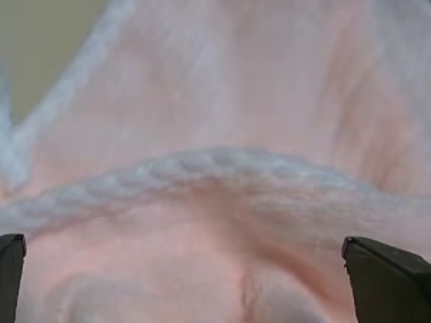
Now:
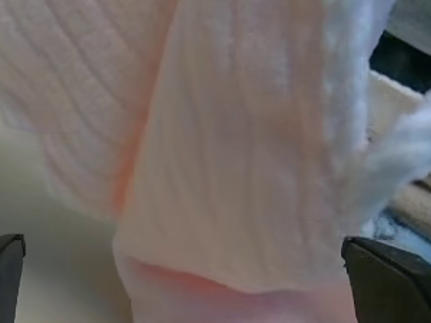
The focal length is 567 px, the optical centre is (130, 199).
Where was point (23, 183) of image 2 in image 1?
out of view
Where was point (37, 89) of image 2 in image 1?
out of view
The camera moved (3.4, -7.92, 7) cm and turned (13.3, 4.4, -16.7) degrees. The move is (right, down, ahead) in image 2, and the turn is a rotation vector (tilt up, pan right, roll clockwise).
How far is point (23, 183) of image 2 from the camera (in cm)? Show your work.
In image 1: out of view, so can't triangulate
Depth ~ 32.0 cm
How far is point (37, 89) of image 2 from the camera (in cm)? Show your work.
In image 1: out of view, so can't triangulate
Depth ~ 20.5 cm
